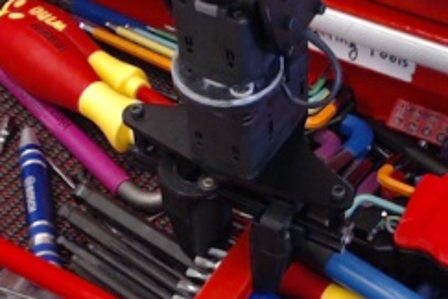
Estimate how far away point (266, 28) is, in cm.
36.6
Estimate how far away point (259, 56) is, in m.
0.382
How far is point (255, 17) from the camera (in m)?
0.367
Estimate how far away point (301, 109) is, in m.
0.437
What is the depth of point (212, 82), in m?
0.388
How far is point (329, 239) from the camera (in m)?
0.428
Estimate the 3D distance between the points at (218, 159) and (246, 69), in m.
0.049
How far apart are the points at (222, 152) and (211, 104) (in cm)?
3.2
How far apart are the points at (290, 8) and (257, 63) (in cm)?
2.3
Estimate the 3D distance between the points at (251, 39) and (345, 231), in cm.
9.1
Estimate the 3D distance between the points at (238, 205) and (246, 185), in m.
0.024
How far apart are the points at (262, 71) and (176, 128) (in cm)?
6.1
